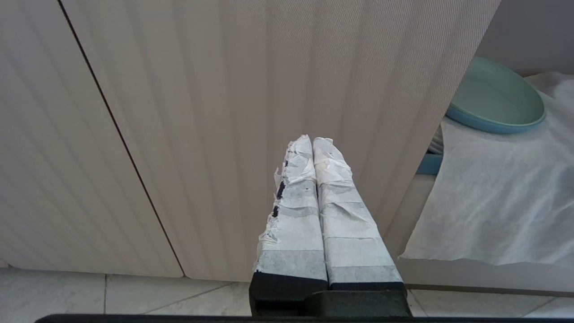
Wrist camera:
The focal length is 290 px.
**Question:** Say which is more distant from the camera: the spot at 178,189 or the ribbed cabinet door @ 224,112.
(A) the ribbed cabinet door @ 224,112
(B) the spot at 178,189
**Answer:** B

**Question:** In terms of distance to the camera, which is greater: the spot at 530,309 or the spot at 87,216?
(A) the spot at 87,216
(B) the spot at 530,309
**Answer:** B

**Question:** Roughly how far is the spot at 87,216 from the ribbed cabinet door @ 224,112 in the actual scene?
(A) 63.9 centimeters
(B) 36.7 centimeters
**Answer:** B

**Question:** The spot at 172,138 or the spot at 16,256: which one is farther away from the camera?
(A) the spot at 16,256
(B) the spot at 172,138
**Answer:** A

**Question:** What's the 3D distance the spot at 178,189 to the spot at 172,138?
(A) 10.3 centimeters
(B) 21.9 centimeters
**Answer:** A

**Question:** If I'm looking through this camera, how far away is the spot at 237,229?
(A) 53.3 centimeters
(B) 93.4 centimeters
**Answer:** A

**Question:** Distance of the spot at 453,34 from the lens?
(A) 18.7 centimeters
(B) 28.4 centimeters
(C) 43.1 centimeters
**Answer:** B

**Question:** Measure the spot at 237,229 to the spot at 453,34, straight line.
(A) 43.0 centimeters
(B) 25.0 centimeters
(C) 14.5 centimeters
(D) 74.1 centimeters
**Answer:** A

